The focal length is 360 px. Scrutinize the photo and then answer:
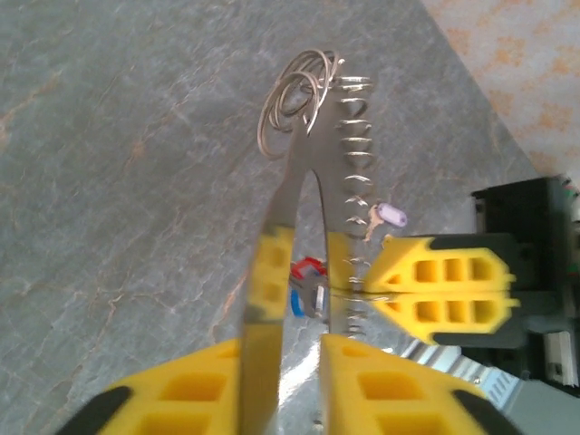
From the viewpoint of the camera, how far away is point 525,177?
2.002ft

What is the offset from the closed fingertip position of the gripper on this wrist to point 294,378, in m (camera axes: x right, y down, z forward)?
(0.008, 0.130, 0.273)

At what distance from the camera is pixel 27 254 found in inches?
11.91

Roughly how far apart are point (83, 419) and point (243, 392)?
0.084 feet

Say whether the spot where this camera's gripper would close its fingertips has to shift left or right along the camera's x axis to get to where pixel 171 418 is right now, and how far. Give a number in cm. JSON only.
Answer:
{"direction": "left", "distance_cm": 2.0}

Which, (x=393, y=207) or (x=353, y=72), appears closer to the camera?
(x=393, y=207)

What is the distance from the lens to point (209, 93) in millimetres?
410

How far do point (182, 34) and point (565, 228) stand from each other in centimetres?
41.9

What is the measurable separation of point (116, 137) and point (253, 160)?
144mm

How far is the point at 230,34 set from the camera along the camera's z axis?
44.2cm

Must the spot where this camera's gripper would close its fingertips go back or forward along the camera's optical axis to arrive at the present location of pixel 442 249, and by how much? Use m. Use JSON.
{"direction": "forward", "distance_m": 0.069}

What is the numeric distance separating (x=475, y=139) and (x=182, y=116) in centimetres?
46.7

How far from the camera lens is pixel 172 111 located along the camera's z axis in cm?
38.7

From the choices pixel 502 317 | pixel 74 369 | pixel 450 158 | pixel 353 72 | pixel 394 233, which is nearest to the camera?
pixel 502 317

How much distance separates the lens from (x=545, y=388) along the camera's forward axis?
19.79 inches

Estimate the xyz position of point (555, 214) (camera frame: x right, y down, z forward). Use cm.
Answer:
(12.1, -0.2, 15.9)

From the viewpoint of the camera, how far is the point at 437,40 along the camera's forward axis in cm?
61.1

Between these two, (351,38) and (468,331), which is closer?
(468,331)

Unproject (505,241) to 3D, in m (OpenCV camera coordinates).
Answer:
(0.100, 0.011, 0.160)

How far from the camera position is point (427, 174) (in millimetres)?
517

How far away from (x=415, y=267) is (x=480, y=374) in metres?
0.391

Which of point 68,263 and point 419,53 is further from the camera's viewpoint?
point 419,53

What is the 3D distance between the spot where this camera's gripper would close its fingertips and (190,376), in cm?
3.0

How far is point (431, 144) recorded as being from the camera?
0.537 metres

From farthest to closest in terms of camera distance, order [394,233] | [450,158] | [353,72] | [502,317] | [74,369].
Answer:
[450,158] → [353,72] → [394,233] → [74,369] → [502,317]

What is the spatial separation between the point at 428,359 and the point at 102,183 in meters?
0.421

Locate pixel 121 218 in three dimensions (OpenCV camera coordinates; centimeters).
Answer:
(-15.7, 0.0, 34.0)
